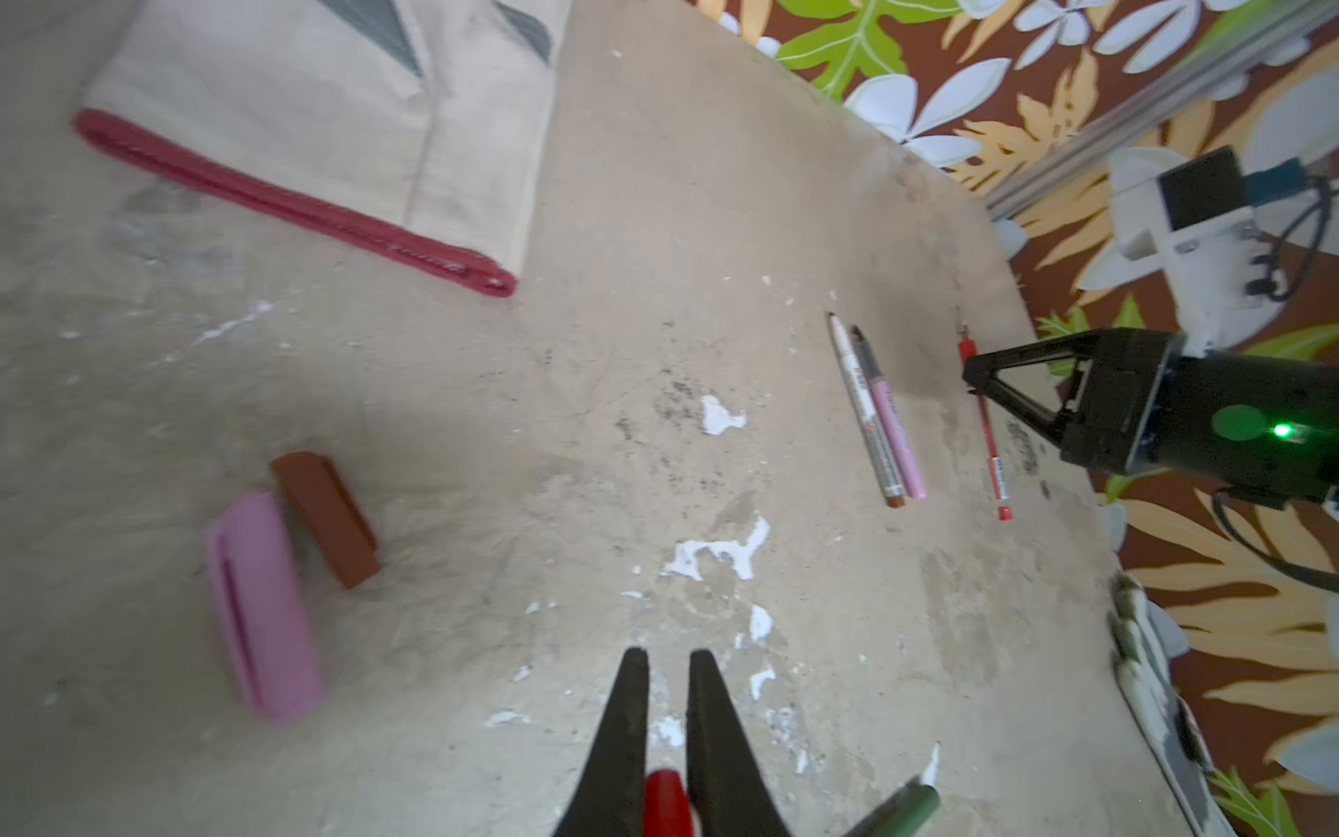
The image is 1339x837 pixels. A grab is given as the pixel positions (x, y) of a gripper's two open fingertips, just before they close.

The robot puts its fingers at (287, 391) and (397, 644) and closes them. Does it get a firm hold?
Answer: Yes

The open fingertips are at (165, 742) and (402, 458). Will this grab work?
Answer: No

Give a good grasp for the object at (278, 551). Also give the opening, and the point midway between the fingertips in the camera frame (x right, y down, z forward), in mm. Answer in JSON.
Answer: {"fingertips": [[274, 752], [327, 432]], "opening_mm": 83, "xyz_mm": [-107, 45, 138]}

